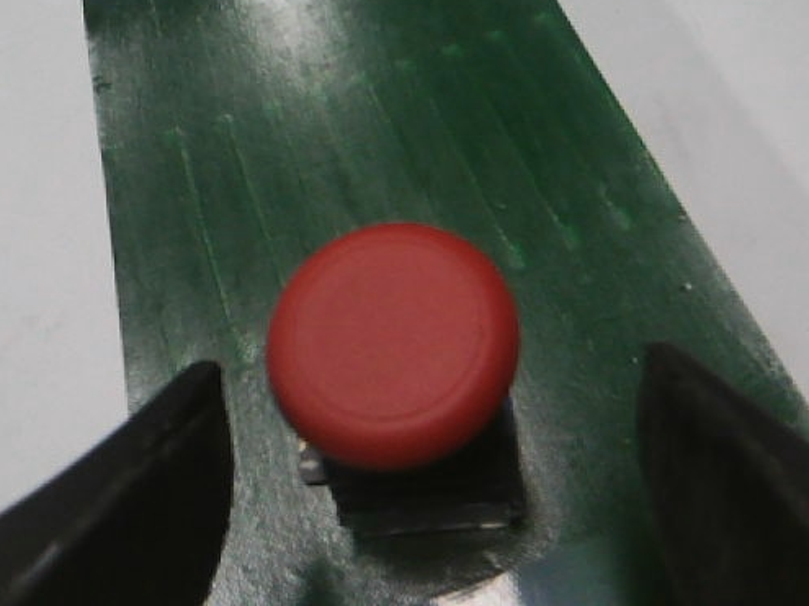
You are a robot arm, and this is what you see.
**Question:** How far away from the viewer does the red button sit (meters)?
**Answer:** 0.109 meters

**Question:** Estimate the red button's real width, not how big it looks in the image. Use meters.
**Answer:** 0.034 meters

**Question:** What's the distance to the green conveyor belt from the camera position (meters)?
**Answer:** 0.253 meters

